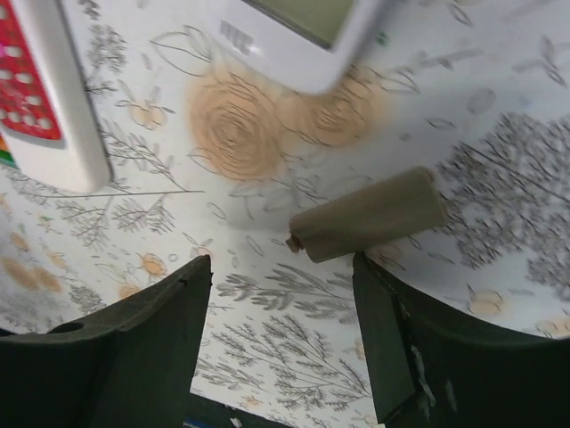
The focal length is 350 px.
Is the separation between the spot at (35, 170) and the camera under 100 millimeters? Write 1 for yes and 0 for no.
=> 0
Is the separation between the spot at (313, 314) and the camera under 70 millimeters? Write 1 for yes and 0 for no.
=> 0
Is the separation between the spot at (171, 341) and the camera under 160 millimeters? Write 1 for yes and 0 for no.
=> 1
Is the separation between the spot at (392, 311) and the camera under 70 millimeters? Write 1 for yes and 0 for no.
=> 0
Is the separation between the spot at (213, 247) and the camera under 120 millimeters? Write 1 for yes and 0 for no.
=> 0
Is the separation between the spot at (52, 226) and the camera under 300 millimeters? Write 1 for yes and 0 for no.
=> 1
